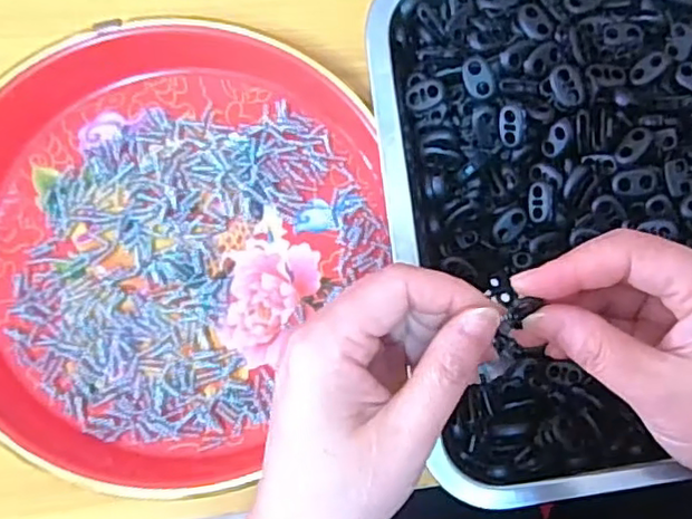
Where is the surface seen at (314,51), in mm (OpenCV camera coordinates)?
(-12, -111, 399)

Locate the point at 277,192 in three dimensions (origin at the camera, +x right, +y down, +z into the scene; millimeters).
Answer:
(-31, -33, 377)

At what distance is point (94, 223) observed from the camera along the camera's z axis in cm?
38.8

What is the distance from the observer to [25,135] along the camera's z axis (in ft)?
1.314

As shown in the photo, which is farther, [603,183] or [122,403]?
[122,403]

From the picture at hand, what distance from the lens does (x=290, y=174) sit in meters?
0.378

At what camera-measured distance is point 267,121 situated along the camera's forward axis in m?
0.385

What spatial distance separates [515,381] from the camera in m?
0.336

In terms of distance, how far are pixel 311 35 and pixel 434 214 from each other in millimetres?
127

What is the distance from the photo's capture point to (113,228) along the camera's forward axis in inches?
15.17

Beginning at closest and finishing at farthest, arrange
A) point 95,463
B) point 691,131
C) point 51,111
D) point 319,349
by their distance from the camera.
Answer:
point 319,349 → point 691,131 → point 95,463 → point 51,111

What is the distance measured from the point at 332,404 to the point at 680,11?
0.267 m

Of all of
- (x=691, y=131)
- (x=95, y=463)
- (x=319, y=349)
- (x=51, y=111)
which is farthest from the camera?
(x=51, y=111)

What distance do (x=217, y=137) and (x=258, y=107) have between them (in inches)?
1.05

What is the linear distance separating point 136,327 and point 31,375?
0.171 ft

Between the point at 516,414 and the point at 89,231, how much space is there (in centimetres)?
23.1

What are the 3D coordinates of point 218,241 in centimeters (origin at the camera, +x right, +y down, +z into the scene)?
(-5.9, -0.7, 37.8)

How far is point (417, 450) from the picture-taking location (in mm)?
234

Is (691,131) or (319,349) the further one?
(691,131)

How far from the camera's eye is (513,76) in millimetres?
333

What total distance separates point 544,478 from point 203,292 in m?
0.192

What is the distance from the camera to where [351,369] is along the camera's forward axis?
236mm

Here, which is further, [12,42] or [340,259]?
[12,42]
